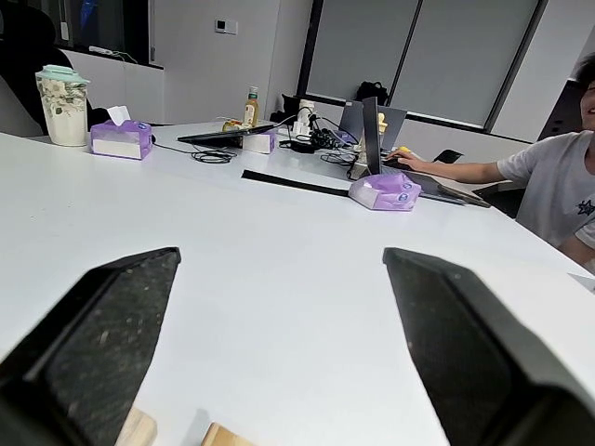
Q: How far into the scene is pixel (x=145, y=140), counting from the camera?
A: Looks like 0.611 m.
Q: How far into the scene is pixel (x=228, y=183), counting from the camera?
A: Looks like 0.561 m.
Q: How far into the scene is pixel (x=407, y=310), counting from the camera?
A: Looks like 0.083 m.
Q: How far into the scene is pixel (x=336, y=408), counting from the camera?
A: Looks like 0.185 m.
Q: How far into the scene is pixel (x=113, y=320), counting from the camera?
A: Looks like 0.065 m.
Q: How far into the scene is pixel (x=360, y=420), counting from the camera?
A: Looks like 0.181 m.
